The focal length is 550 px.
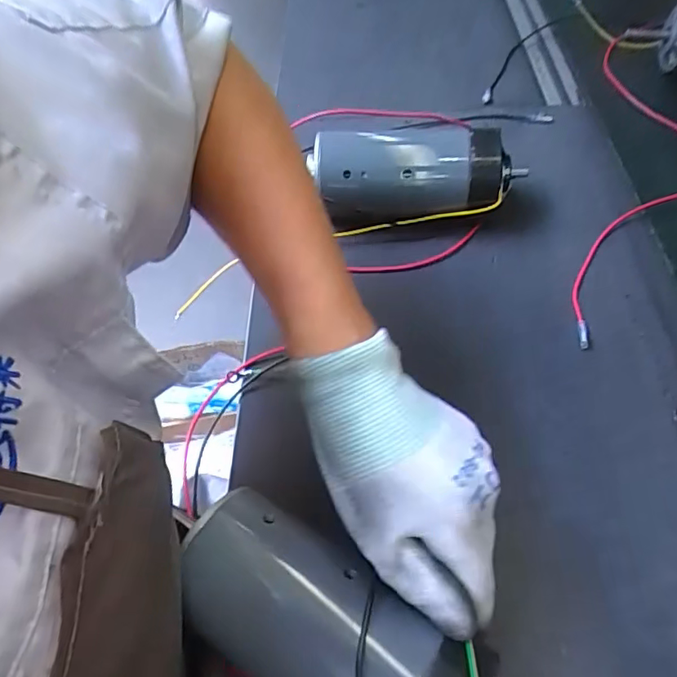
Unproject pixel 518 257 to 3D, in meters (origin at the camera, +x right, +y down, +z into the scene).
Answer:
(0.153, -0.068, 0.470)

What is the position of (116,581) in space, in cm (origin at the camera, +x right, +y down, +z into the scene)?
(-7.2, 7.9, 18.0)

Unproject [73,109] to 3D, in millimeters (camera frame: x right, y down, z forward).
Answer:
(-95, -82, 198)

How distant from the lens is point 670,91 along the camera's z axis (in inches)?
25.73

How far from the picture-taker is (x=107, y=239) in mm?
184

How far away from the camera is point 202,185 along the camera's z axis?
31.4 centimetres

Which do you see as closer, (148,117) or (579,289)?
(148,117)

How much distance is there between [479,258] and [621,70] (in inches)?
15.27

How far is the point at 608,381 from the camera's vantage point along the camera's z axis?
39.8 centimetres

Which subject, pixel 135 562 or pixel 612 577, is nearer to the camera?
pixel 135 562

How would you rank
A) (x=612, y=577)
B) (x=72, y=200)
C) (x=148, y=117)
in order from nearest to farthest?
1. (x=72, y=200)
2. (x=148, y=117)
3. (x=612, y=577)

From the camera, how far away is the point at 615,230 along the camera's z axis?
19.14 inches

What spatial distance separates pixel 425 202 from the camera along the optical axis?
0.47m

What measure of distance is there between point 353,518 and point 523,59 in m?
0.62

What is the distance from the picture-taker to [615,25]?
78.7cm

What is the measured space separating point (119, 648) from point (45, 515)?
0.176 feet

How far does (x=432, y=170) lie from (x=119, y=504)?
0.38 meters

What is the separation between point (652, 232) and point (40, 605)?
51.5cm

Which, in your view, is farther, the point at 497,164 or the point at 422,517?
the point at 497,164

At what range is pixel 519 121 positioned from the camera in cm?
57.4

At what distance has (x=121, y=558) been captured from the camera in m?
0.18

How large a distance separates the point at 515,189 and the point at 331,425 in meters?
0.35

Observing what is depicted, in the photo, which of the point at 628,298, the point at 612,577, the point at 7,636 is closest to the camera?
the point at 7,636
